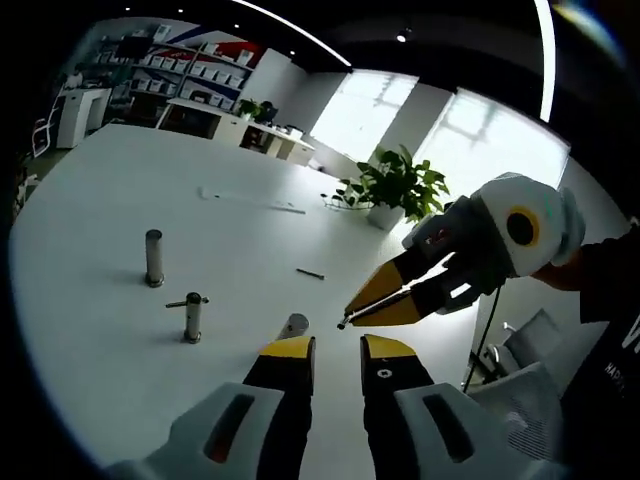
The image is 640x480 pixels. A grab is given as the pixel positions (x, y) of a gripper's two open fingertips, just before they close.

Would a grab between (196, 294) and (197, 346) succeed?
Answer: Yes

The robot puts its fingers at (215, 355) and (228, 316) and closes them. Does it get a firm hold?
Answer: No

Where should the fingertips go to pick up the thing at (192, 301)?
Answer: [[163, 309], [216, 316]]

